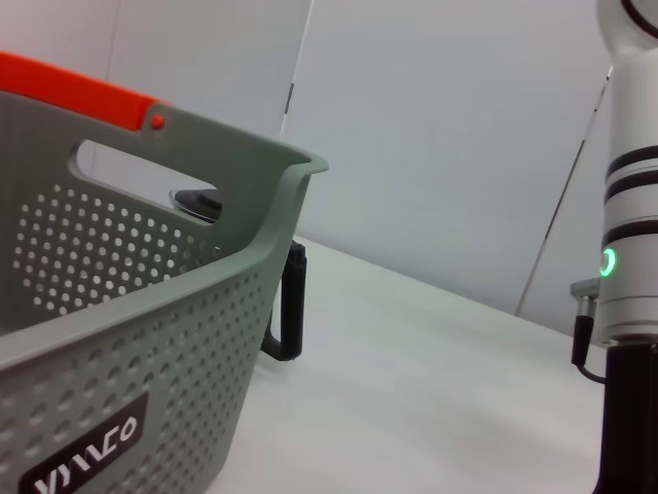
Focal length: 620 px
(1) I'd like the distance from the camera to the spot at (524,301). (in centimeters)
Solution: 81.7 cm
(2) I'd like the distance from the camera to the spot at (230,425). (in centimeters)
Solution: 33.5 cm
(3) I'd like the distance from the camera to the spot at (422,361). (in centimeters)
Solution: 58.8 cm
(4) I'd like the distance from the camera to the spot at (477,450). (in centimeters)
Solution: 46.6 cm
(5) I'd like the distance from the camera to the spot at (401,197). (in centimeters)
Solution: 83.8 cm
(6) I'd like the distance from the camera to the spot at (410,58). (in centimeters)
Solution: 79.4 cm
